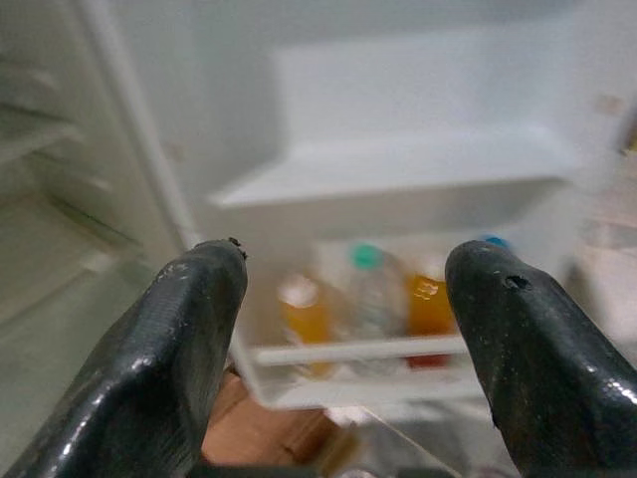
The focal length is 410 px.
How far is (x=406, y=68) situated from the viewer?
13.68 inches

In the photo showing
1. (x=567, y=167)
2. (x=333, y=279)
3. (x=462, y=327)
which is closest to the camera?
(x=462, y=327)

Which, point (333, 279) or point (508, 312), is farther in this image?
point (333, 279)

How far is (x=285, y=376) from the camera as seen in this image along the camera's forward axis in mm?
543

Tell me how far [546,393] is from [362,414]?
832mm

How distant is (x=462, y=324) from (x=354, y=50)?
301mm

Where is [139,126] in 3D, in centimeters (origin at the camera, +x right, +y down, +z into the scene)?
(-13.1, -8.0, 29.0)

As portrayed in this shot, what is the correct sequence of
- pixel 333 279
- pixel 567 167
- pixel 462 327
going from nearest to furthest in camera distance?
pixel 462 327 < pixel 567 167 < pixel 333 279

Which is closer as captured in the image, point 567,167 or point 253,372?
point 567,167

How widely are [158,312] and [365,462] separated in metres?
0.816

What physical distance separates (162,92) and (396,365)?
1.384ft

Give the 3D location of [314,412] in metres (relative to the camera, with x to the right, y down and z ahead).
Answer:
(-0.015, 0.316, 0.736)

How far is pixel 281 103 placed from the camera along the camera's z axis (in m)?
0.368

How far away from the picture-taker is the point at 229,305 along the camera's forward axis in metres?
0.089

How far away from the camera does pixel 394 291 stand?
49.0cm

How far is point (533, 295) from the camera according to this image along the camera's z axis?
6.8 centimetres

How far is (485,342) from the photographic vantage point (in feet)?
0.273

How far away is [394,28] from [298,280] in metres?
0.287

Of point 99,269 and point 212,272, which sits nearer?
point 212,272

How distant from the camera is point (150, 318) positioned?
0.207ft

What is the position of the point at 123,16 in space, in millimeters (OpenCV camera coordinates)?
(-128, -144, 260)

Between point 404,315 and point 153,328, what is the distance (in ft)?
1.510

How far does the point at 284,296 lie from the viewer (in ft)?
1.574
